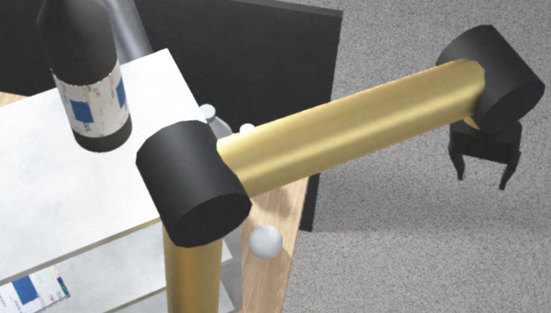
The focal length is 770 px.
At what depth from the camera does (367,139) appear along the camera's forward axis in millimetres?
919

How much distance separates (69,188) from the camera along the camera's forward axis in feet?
3.514

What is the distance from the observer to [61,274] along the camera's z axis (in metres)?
1.240

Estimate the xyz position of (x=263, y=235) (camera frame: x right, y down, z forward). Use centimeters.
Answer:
(-2.4, 15.3, 148.3)

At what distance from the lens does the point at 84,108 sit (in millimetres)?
1015

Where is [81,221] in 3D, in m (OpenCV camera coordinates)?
(-0.266, 0.089, 1.043)

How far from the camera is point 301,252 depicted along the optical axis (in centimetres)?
240.2

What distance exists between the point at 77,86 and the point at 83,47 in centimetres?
7.4

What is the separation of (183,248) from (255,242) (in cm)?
58.0

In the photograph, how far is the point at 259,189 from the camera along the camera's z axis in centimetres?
87.1

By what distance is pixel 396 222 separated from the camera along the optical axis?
2469 mm

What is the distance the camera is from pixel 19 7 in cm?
180.2

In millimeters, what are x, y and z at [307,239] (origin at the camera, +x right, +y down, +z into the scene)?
(99, 260, 2428)

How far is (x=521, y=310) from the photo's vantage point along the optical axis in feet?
7.606

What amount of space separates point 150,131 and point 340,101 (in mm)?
329
